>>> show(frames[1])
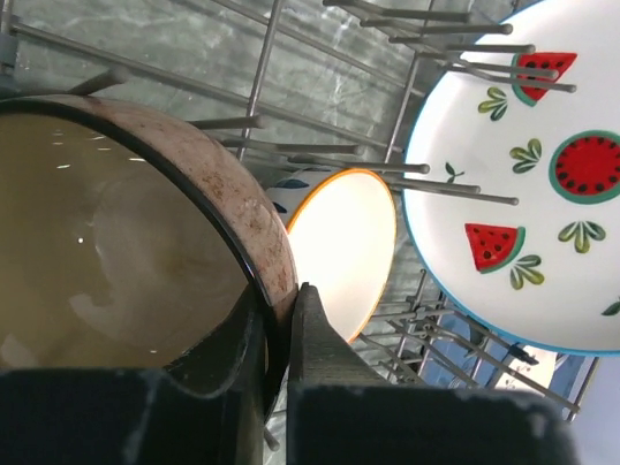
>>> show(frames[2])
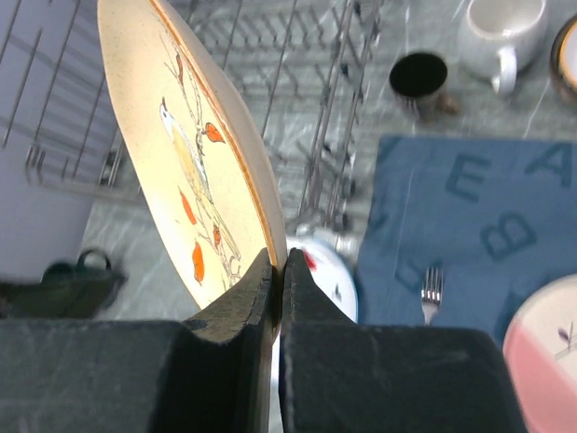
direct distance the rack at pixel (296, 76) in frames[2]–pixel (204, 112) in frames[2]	47.2 centimetres.
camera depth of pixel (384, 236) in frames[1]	28.4 centimetres.
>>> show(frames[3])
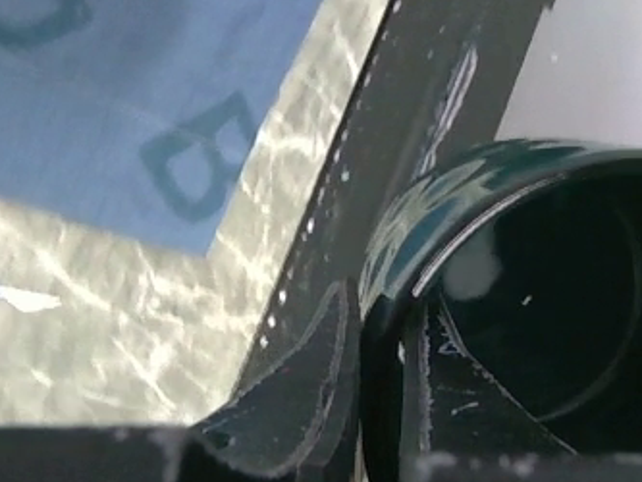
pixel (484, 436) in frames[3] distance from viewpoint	7.7 centimetres.
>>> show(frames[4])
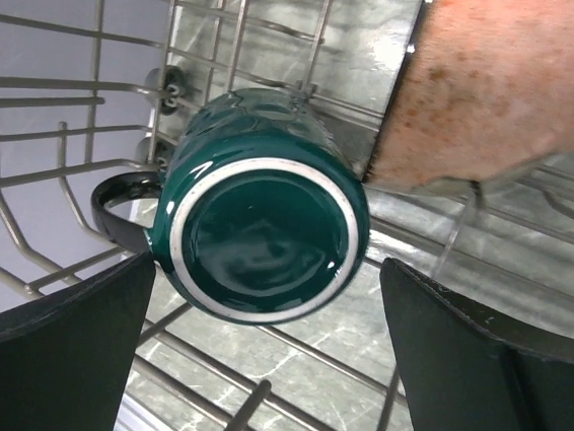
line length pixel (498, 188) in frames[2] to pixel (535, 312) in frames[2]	14.8 centimetres.
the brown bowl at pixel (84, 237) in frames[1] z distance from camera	17.3 centimetres.
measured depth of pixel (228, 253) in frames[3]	36.3 centimetres.
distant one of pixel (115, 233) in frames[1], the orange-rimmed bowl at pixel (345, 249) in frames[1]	The orange-rimmed bowl at pixel (345, 249) in frames[1].
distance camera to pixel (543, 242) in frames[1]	26.5 centimetres.
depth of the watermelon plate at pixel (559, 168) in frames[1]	26.4 centimetres.
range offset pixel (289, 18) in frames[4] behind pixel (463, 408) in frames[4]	18.1 centimetres.
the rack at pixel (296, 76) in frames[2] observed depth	60.1 centimetres.
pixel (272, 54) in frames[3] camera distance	34.2 centimetres.
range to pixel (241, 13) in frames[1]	24.9 centimetres.
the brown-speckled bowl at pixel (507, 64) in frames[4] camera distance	9.8 centimetres.
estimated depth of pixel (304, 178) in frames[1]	22.5 centimetres.
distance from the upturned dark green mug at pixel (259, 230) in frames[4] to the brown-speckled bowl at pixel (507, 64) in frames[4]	9.4 centimetres.
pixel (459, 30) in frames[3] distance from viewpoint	41.6 centimetres.
